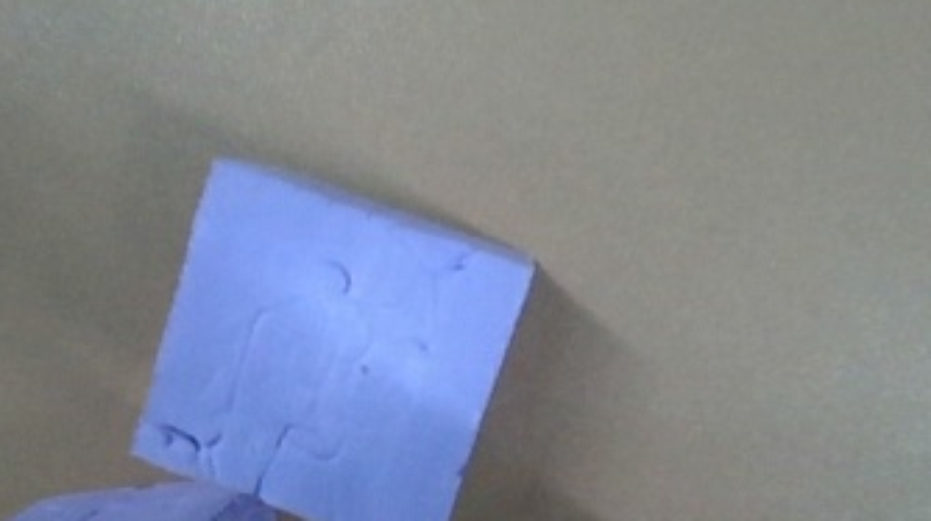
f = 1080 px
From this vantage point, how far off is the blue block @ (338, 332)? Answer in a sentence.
The blue block @ (338, 332) sits 19.9 centimeters from the camera.

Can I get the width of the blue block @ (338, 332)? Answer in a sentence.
Measured across, the blue block @ (338, 332) comes to 6.1 centimeters.

